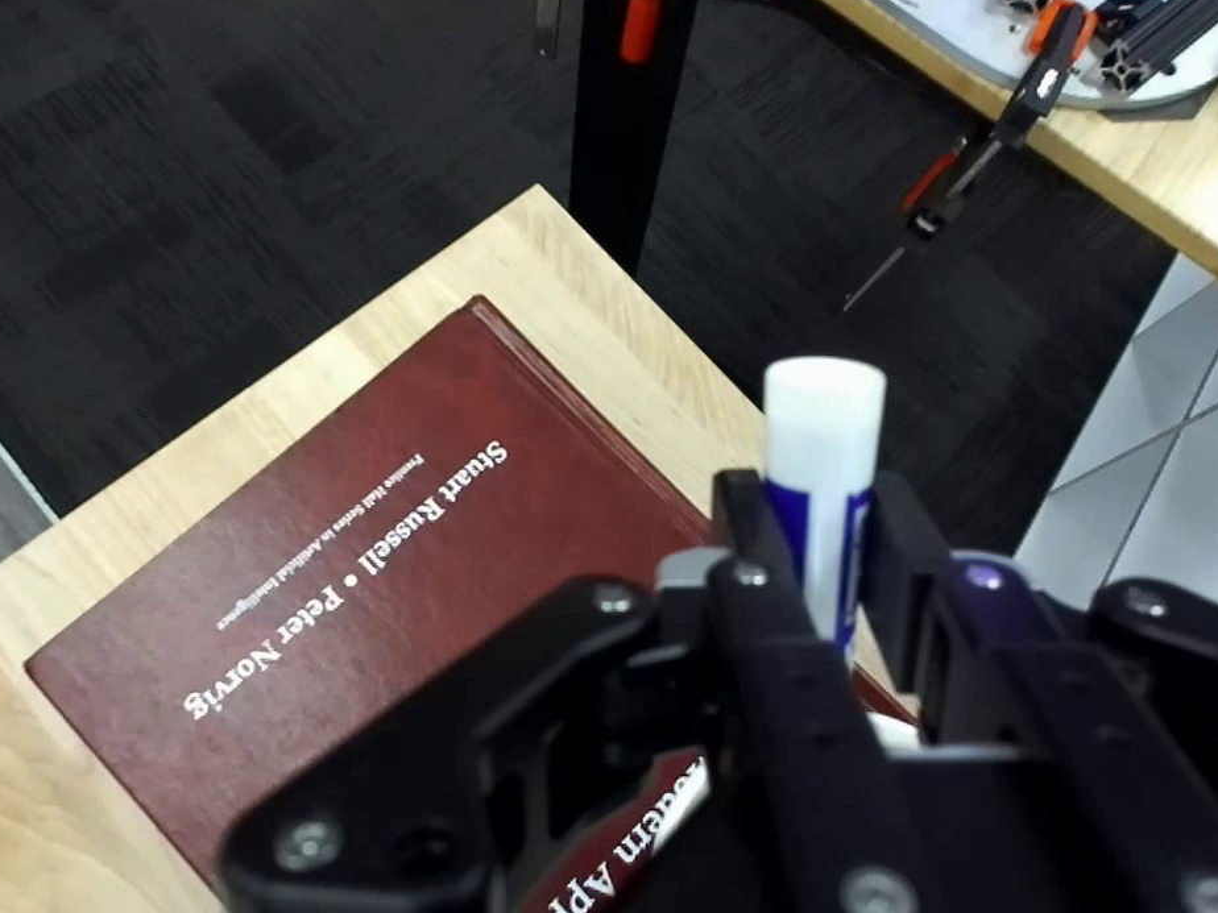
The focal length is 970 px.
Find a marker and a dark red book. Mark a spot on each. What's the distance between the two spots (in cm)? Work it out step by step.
Marker: pixel (823, 390), depth ≈ 15.7 cm
Dark red book: pixel (465, 493), depth ≈ 34.2 cm
Difference across the image ≈ 9.5 cm
Depth difference = 34.2 − 15.7 = 18.5 cm
Straight-line distance = √(difference across the image² + depth difference²) = √(9.5² + 18.5²) = 20.8 cm
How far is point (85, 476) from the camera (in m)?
1.210
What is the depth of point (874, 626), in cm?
16.2
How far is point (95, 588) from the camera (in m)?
0.353
